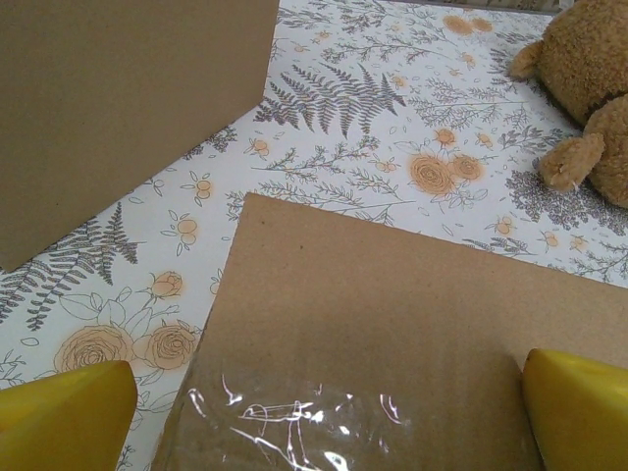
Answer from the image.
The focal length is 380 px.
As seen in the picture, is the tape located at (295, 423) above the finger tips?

no

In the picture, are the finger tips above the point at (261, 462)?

yes

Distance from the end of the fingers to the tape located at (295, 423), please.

1.5cm

